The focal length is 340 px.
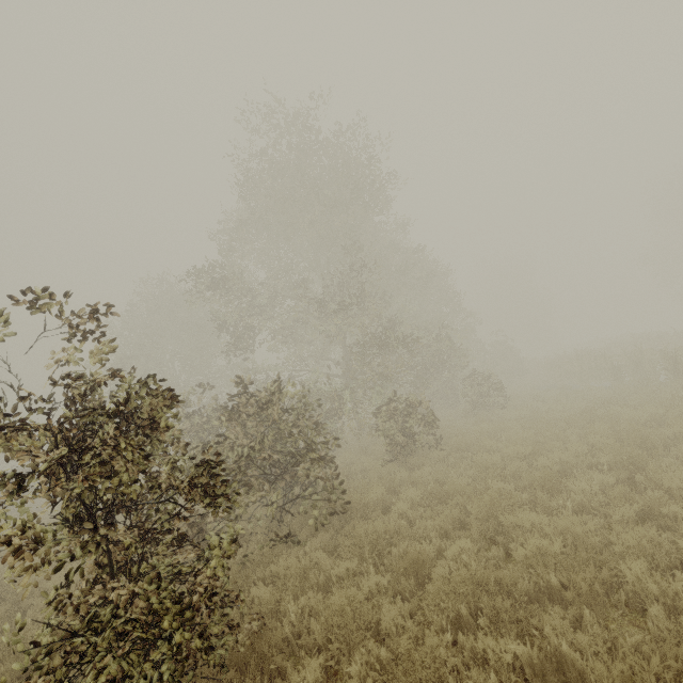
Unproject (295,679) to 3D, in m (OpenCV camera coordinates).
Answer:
(-0.50, 3.66, 3.70)

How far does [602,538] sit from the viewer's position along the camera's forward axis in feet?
15.9

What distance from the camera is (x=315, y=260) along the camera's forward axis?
20047 millimetres

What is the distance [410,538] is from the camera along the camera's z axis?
635cm

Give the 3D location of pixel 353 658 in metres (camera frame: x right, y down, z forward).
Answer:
(0.14, 3.61, 3.89)

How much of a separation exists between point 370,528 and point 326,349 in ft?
54.8

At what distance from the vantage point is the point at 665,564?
425 cm

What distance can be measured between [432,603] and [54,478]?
4.31 meters

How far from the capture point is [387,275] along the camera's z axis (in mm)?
21359

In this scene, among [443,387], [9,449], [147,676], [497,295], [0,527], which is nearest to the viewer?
[0,527]

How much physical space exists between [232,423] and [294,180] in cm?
1501

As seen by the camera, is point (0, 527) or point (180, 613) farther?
point (180, 613)

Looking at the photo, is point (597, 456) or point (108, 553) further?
point (597, 456)

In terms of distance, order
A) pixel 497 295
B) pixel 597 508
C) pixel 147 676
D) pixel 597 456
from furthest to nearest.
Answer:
pixel 497 295 → pixel 597 456 → pixel 597 508 → pixel 147 676

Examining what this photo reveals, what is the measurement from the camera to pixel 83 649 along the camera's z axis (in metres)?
2.81

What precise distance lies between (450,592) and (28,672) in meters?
6.13

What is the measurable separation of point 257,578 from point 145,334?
81.2 feet

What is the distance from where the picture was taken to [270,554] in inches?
249

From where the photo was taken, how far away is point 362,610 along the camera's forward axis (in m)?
4.52

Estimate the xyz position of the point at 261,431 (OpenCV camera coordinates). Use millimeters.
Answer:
(-1883, 2135, 8086)

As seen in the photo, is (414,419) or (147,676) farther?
(414,419)
